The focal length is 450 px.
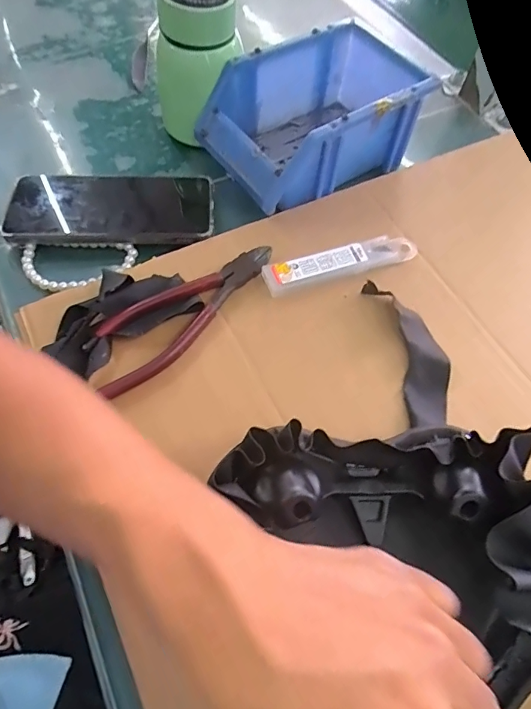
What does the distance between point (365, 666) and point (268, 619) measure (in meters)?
0.031

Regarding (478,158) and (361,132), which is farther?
(478,158)

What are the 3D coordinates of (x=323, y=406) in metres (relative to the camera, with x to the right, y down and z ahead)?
(0.039, 0.035, 0.300)

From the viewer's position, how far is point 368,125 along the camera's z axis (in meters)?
0.362

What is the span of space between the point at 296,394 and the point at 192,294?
0.105 meters

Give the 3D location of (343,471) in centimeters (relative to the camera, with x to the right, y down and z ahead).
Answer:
(4.2, 6.3, 24.1)

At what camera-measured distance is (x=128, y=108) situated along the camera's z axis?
1.561ft

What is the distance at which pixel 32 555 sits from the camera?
35.14 inches

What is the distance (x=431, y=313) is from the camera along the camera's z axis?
33.4 centimetres

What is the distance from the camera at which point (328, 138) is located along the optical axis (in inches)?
13.46

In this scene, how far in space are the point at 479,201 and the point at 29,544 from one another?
3.229 ft

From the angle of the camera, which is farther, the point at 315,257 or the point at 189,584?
the point at 315,257

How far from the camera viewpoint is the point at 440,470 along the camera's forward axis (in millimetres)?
224

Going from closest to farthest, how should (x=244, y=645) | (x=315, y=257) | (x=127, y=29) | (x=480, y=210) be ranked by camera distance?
(x=244, y=645) → (x=315, y=257) → (x=480, y=210) → (x=127, y=29)

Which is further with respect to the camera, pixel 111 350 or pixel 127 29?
pixel 127 29

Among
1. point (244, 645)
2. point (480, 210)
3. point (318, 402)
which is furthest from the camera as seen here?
point (480, 210)

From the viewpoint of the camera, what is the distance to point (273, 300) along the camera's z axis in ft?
1.088

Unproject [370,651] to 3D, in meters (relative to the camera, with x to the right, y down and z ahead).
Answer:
(0.032, 0.090, 0.135)

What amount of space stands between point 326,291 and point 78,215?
0.212 m

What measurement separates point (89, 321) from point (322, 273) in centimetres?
17.1

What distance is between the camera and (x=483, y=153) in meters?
0.412

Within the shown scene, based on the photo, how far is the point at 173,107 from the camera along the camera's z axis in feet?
1.421

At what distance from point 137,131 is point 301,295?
0.873 ft
